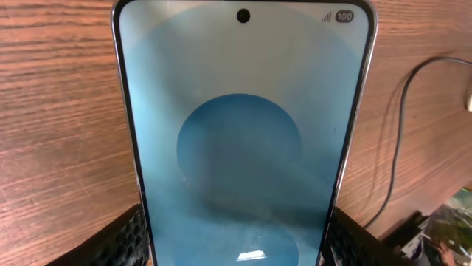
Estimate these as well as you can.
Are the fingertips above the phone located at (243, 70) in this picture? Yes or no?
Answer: no
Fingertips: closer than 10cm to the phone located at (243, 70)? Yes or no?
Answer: yes
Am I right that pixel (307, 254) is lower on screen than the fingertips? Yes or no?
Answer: yes
